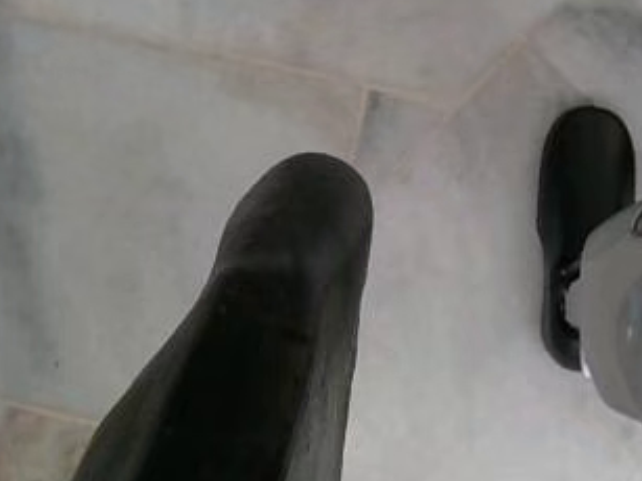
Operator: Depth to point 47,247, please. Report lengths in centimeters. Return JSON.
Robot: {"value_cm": 73.2}
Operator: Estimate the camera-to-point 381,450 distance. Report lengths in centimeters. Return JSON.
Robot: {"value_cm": 69.1}
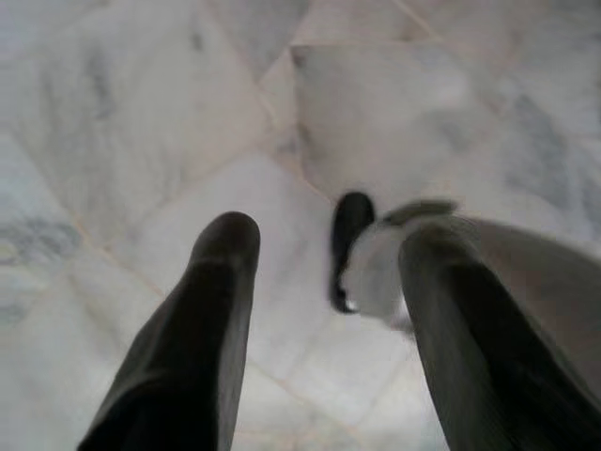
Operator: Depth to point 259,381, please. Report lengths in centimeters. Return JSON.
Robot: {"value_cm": 63.8}
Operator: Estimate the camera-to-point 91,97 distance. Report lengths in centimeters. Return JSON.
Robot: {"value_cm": 60.9}
